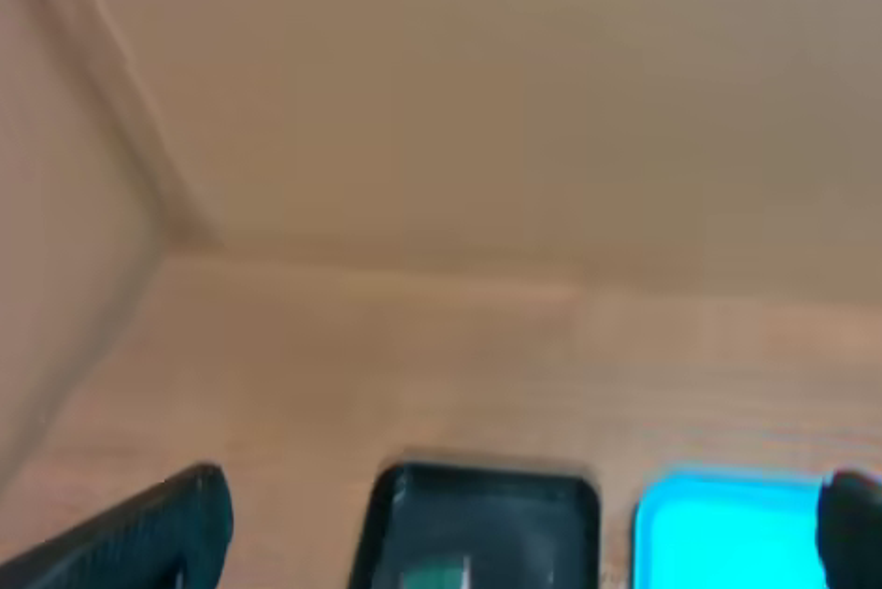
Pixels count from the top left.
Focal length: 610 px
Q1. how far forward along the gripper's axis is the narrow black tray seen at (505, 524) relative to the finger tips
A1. 29.8 centimeters

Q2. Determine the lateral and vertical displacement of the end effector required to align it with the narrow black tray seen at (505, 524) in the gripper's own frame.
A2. left: 1.7 centimeters and down: 33.5 centimeters

